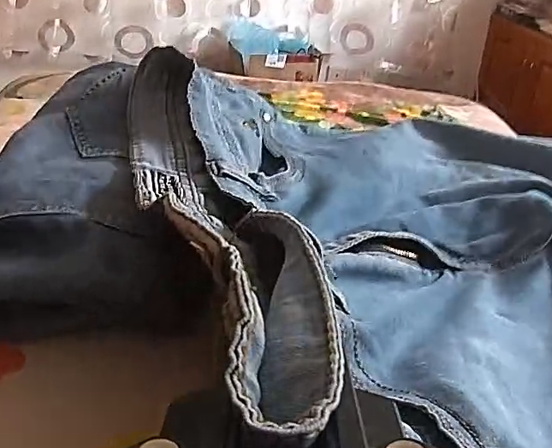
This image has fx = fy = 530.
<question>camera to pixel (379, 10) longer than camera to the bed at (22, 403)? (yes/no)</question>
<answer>yes</answer>
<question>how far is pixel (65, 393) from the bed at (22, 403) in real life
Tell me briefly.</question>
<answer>The Euclidean distance from the bed at (22, 403) to pixel (65, 393) measures 2.4 cm.</answer>
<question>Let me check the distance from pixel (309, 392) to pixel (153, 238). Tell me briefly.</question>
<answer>Pixel (153, 238) lies at a distance from pixel (309, 392) of about 18.7 cm.</answer>
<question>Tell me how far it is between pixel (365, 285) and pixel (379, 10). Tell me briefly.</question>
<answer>The estimated distance from pixel (379, 10) to pixel (365, 285) is 202.1 cm.</answer>
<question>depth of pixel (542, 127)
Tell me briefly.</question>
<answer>Pixel (542, 127) lies at roughly 188.6 cm from the camera.</answer>
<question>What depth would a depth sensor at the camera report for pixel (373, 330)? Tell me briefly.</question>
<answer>The depth of pixel (373, 330) is 28.1 cm.</answer>
